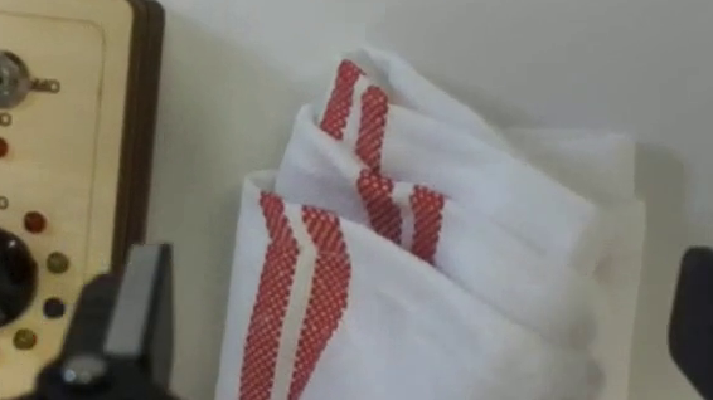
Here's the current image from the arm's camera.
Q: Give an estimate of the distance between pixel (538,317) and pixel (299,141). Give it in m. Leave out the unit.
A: 0.072
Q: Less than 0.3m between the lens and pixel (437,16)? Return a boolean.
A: true
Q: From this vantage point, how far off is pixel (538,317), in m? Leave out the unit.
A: 0.206
